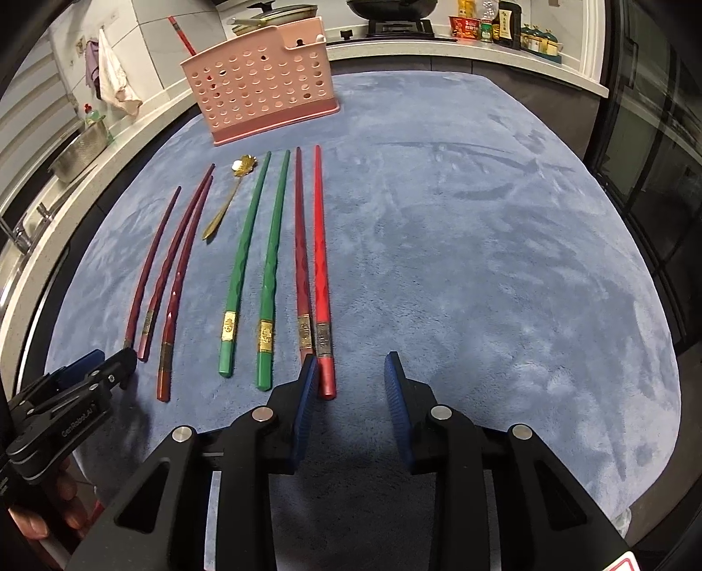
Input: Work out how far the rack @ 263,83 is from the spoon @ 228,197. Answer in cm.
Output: 17.0
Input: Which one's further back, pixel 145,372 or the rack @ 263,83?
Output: rack @ 263,83
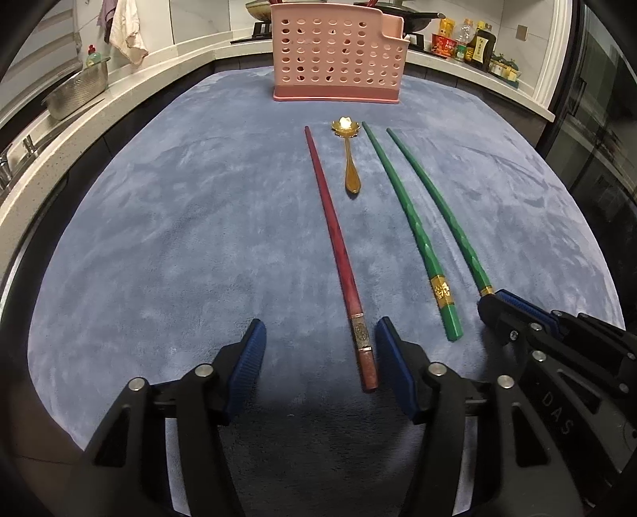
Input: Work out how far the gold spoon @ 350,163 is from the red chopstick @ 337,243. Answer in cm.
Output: 9.0
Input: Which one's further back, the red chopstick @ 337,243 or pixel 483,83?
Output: pixel 483,83
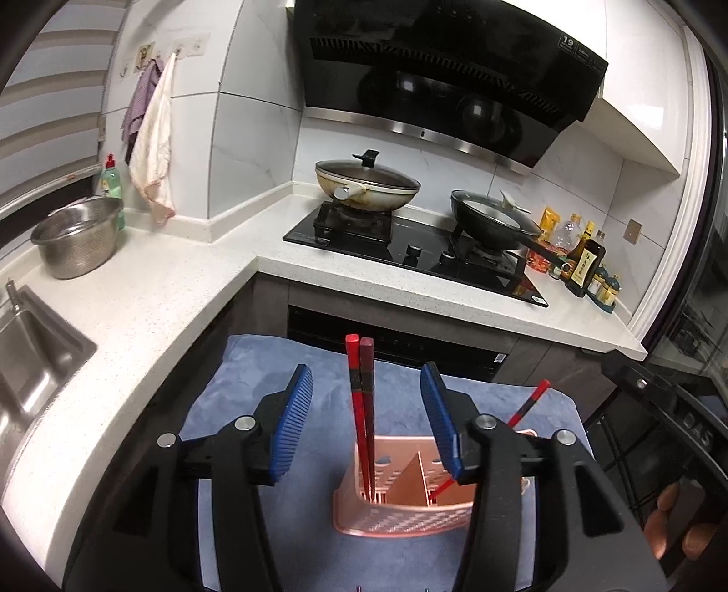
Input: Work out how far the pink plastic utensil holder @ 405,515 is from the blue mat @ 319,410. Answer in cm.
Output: 22.2
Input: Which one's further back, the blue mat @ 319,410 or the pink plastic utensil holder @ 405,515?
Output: blue mat
